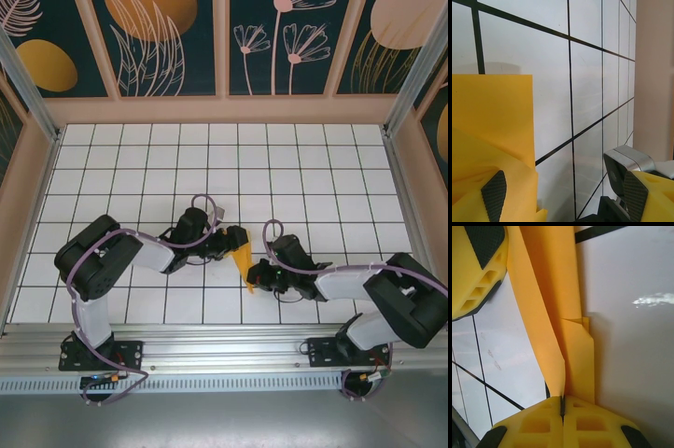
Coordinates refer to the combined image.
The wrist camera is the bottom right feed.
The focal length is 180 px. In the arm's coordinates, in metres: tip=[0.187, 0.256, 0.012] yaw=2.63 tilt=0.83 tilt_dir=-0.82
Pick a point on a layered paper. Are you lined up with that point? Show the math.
Layered paper: at (550, 309)
Spot straight below the gripper: (569, 402)
Error right in the picture ≈ -0.005 m
Error up in the picture ≈ 0.049 m
Picture right, in the arm's axes = (cos(yaw), sin(yaw)) = (cos(2.63), sin(2.63)) = (-0.872, 0.490)
Picture up, in the arm's axes = (-sin(yaw), cos(yaw)) = (-0.490, -0.872)
Move = error right * picture right + error up * picture up = -0.005 * (-0.872, 0.490) + 0.049 * (-0.490, -0.872) = (-0.020, -0.045) m
Target = tip + move = (0.187, 0.256) + (-0.020, -0.045) = (0.167, 0.211) m
Length of the move = sqrt((-0.020)^2 + (-0.045)^2) = 0.049 m
Lined up (within 0.02 m)? 0.049 >= 0.02, so no
